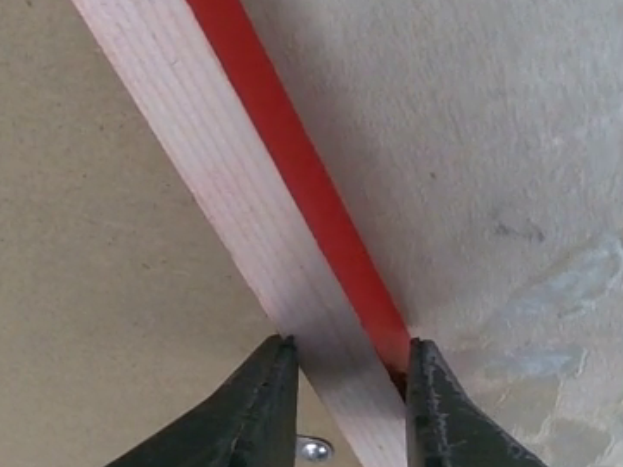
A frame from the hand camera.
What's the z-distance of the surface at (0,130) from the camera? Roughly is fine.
Approximately 14 cm.
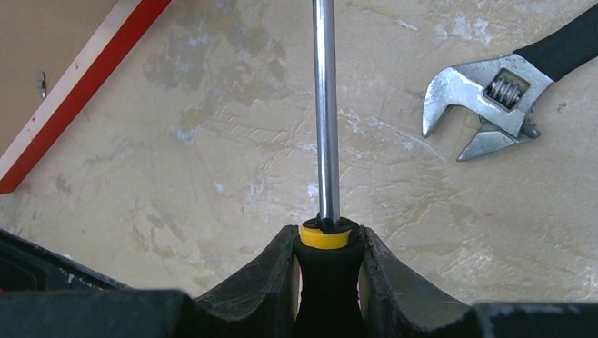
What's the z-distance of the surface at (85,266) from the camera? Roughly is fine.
Approximately 38 cm.
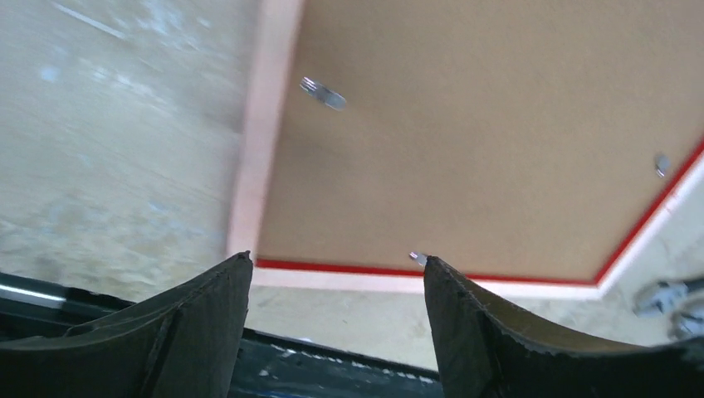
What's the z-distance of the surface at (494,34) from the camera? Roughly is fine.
Approximately 19 cm.
